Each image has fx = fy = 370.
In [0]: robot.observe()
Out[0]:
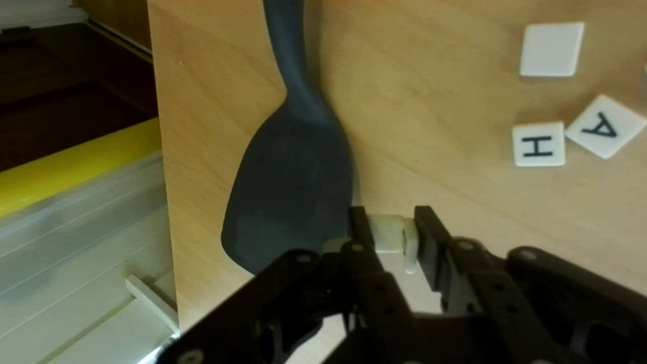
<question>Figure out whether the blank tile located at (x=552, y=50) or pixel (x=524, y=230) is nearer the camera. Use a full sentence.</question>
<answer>Of pixel (x=524, y=230) and the blank tile located at (x=552, y=50), the shallower in depth is the blank tile located at (x=552, y=50).</answer>
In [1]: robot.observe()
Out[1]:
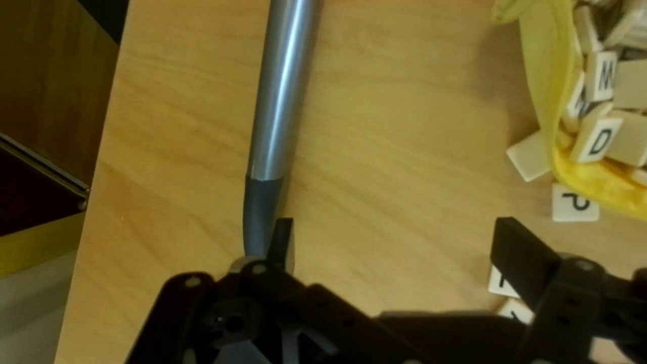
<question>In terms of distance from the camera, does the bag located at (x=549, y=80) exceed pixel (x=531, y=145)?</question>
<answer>no</answer>
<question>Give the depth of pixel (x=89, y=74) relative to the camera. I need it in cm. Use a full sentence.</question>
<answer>Looking through the camera, pixel (x=89, y=74) is about 119.6 cm away.</answer>
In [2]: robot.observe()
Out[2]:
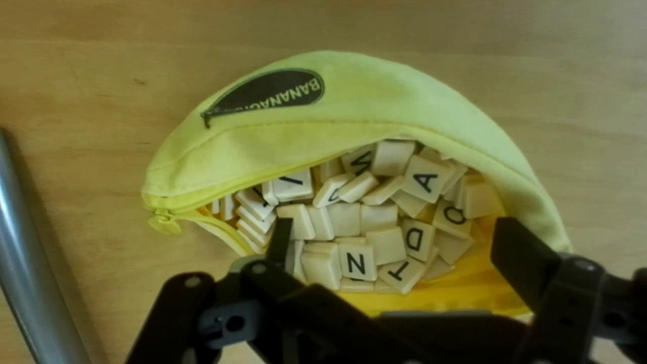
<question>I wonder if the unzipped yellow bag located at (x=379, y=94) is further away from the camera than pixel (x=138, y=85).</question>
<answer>no</answer>
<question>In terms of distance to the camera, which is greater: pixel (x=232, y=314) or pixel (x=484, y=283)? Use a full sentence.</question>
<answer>Comparing pixel (x=232, y=314) with pixel (x=484, y=283), the object at greater depth is pixel (x=484, y=283).</answer>
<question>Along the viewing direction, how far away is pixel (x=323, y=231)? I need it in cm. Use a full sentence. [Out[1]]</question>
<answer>The z-distance from the camera to pixel (x=323, y=231) is 22.2 cm.</answer>
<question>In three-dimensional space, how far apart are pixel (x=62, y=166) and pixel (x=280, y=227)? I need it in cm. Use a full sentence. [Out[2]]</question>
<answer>Measured point to point, pixel (x=62, y=166) and pixel (x=280, y=227) are 13.7 cm apart.</answer>
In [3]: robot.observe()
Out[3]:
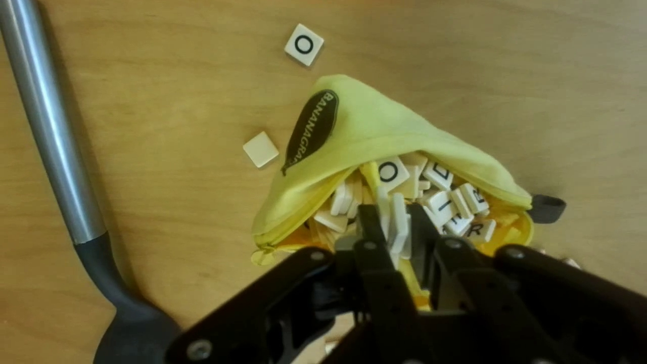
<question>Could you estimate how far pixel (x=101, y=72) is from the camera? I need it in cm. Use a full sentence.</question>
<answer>Pixel (x=101, y=72) appears at a camera distance of 24.6 cm.</answer>
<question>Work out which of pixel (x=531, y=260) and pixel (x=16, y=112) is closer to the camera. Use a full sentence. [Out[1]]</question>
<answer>Between pixel (x=531, y=260) and pixel (x=16, y=112), the one more in the foreground is pixel (x=531, y=260).</answer>
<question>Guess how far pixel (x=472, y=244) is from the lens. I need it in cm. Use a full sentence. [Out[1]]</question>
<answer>The distance between the lens and pixel (x=472, y=244) is 19.7 cm.</answer>
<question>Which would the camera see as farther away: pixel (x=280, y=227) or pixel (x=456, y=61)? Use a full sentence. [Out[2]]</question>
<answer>Measured from the camera, the farther of pixel (x=280, y=227) and pixel (x=456, y=61) is pixel (x=456, y=61).</answer>
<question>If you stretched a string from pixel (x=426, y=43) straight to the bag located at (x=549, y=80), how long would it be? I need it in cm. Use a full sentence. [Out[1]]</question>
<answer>The estimated distance from the bag located at (x=549, y=80) to pixel (x=426, y=43) is 5.9 cm.</answer>
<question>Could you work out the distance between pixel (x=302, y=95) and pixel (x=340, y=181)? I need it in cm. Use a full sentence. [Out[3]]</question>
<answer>A string stretched from pixel (x=302, y=95) to pixel (x=340, y=181) would measure 10.5 cm.</answer>
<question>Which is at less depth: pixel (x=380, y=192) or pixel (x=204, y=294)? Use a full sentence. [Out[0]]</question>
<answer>Weighing pixel (x=380, y=192) against pixel (x=204, y=294) for camera distance, the nearer is pixel (x=380, y=192).</answer>
